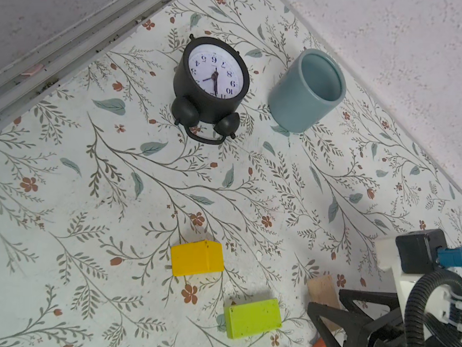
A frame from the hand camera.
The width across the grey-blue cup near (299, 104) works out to 70 mm.
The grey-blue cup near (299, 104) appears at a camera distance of 359 mm.
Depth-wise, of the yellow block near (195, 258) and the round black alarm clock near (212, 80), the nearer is the yellow block.
